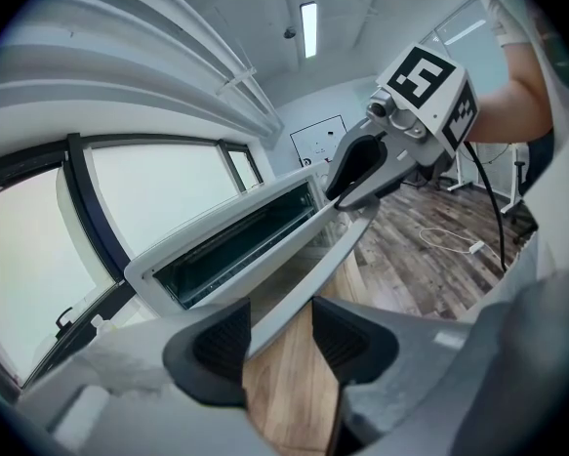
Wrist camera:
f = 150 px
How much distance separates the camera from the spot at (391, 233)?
1.421 m
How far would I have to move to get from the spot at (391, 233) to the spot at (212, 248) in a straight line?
1.720 m
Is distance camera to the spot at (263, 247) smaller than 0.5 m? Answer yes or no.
Yes
